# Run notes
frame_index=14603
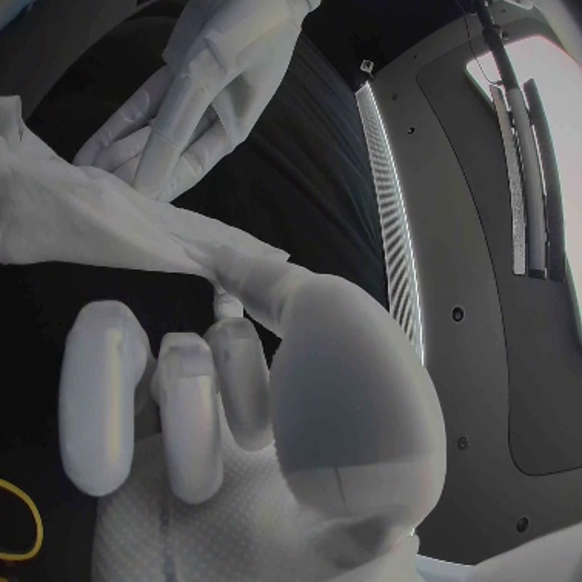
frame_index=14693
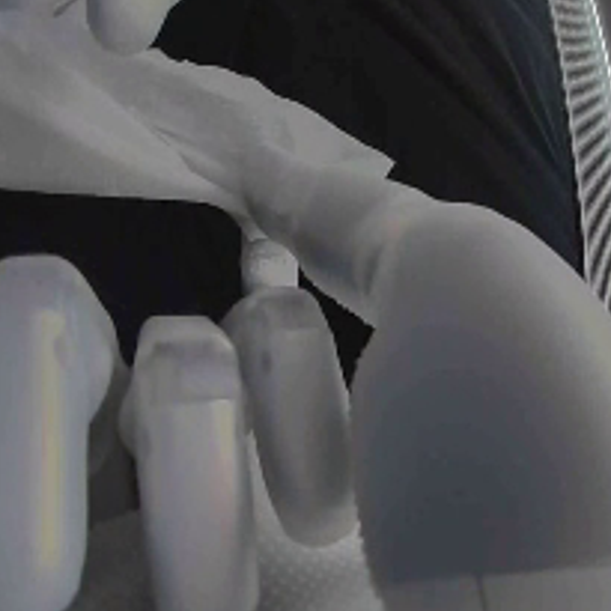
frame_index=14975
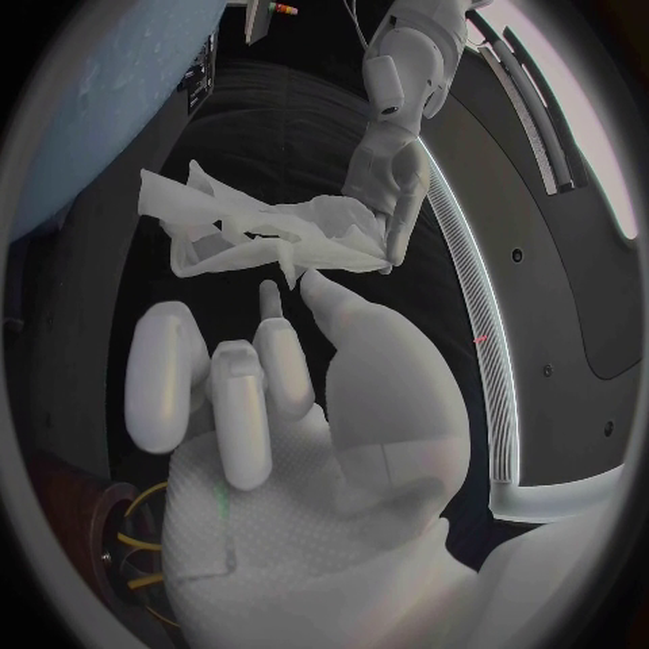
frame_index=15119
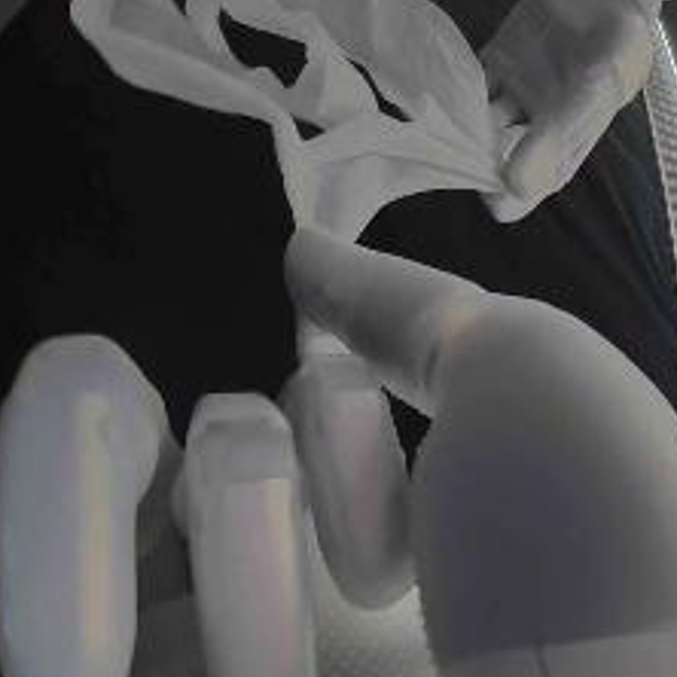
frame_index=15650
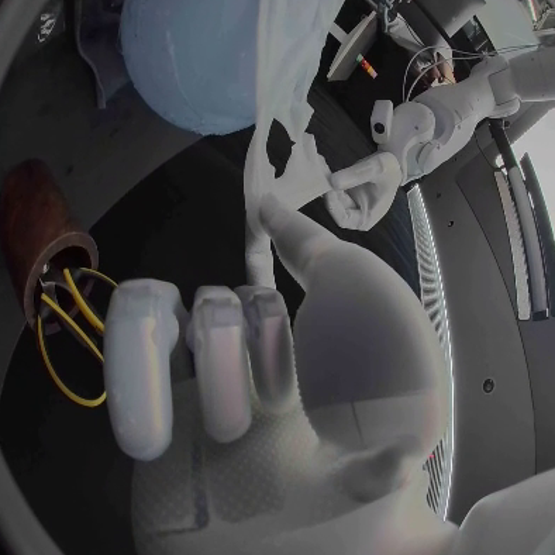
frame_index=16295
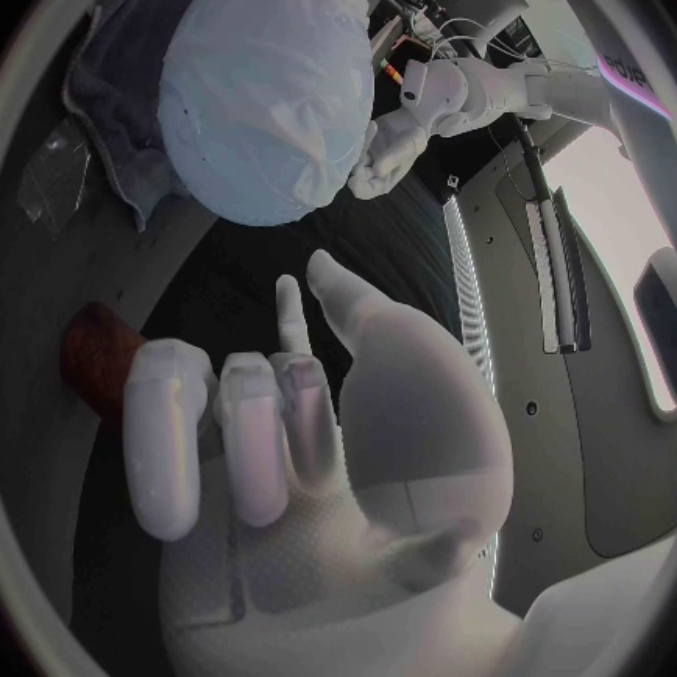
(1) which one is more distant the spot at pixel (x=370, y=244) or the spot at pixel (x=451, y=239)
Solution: The spot at pixel (x=451, y=239)
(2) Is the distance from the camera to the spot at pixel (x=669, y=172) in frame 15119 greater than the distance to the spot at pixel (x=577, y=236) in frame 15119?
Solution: Yes
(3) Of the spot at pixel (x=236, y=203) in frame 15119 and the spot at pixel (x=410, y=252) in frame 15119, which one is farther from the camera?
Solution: The spot at pixel (x=410, y=252) in frame 15119
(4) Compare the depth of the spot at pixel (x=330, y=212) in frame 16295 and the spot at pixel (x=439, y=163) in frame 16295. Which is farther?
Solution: The spot at pixel (x=439, y=163) in frame 16295
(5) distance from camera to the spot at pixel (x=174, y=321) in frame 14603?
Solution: 44.4 centimeters
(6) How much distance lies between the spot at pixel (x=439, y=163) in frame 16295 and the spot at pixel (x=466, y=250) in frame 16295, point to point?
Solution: 92.2 centimeters
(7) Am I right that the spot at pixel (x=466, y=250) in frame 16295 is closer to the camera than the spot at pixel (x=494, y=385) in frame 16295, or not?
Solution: No
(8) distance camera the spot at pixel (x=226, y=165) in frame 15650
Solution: 71.7 centimeters
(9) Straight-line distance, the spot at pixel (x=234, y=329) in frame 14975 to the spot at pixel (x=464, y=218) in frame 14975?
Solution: 160.0 centimeters
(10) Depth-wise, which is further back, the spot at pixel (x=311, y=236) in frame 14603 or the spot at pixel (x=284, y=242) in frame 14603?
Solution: The spot at pixel (x=311, y=236) in frame 14603
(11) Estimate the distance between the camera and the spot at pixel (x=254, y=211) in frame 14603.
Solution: 67.6 centimeters
